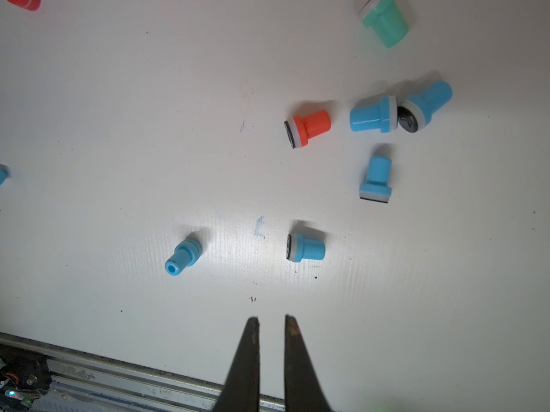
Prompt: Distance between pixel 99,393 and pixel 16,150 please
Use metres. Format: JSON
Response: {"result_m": 0.349}

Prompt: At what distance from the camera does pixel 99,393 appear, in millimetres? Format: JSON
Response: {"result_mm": 361}

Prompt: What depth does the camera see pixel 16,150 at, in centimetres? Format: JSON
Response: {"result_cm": 26.1}

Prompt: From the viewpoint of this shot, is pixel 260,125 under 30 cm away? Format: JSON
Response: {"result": true}

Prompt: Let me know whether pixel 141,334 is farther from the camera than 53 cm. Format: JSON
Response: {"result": false}

